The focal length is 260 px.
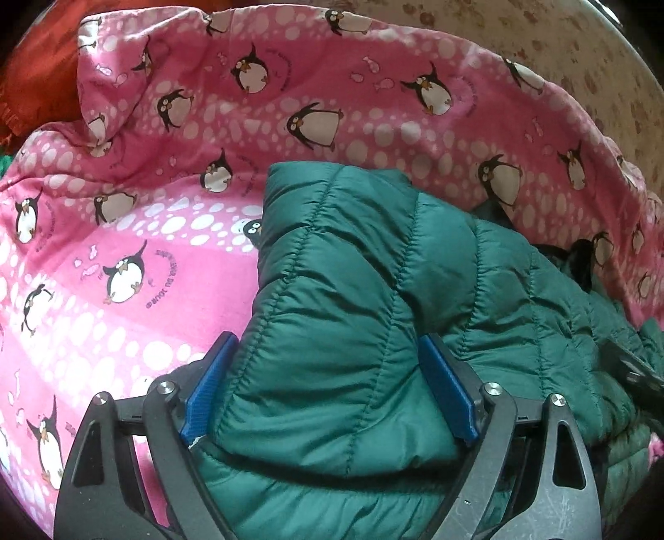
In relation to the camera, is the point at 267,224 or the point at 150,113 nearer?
the point at 267,224

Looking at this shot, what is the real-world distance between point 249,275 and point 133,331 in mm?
82

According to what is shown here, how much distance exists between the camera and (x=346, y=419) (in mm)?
78

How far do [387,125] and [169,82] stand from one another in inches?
9.39

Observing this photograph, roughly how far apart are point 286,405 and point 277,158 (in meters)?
0.217

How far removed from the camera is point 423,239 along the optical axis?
123mm

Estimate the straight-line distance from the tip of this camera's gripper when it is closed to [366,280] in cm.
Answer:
4.3

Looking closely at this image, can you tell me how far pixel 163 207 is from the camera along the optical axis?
0.196 metres

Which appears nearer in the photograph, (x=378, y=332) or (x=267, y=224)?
(x=378, y=332)

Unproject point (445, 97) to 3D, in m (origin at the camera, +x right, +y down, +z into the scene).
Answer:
(0.110, -0.166, 0.183)

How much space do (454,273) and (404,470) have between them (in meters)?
0.092

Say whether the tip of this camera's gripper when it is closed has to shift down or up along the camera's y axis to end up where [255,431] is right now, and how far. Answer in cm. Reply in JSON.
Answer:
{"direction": "down", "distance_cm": 1.8}

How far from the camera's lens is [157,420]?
0.171 ft

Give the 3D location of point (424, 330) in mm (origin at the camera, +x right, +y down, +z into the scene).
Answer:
(44, 27, 110)

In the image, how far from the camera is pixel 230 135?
0.731 feet

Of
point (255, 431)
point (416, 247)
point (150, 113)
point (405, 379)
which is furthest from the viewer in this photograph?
point (150, 113)

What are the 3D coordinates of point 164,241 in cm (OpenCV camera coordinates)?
(-12.6, -2.3, 16.7)

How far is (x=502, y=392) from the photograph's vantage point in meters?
0.064

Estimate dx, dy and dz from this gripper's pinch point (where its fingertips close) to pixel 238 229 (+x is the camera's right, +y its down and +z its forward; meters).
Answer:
(-0.069, -0.067, 0.055)

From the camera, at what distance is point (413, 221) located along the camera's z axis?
0.425ft

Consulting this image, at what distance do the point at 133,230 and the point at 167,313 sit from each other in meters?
0.108

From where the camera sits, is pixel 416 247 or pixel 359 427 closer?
pixel 359 427

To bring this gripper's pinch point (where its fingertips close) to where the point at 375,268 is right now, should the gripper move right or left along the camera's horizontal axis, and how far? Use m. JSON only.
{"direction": "right", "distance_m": 0.021}

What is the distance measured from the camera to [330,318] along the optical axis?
9.4 cm

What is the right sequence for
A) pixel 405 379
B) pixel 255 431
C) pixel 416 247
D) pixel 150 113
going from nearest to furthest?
1. pixel 255 431
2. pixel 405 379
3. pixel 416 247
4. pixel 150 113

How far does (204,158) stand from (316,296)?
222 mm

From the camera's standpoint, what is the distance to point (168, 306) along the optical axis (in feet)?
0.424
